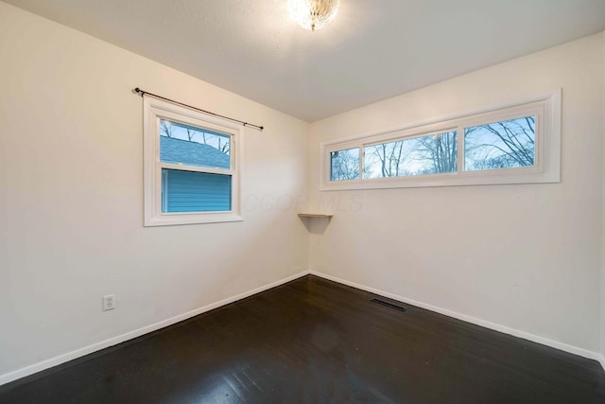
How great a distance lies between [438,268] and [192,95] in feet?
10.3

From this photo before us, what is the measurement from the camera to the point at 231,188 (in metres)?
2.76

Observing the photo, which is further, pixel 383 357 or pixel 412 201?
pixel 412 201

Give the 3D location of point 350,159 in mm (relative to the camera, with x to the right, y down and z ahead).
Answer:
(683, -609, 3293)

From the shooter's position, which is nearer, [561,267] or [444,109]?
[561,267]

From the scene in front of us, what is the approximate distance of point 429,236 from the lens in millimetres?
2508

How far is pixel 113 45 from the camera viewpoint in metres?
1.86

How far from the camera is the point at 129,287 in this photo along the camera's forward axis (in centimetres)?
196

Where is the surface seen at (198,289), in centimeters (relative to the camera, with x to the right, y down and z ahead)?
(-108, 91, 241)

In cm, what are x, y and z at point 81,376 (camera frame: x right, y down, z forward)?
(-148, 116, 154)

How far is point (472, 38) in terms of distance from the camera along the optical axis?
1.77 m

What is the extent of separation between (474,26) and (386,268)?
94.9 inches

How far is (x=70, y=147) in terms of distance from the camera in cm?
168

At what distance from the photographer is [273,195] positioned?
10.4ft

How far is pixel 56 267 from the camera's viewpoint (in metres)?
1.64

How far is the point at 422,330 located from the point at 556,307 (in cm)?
104

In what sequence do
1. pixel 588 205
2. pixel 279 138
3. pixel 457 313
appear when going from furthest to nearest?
pixel 279 138
pixel 457 313
pixel 588 205

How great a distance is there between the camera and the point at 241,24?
5.41ft

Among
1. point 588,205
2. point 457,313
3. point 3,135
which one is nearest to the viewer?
point 3,135

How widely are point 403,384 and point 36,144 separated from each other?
2918mm

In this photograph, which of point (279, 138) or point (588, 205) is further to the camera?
point (279, 138)

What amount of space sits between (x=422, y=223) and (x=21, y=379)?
11.3 ft

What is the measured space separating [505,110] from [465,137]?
0.36 meters
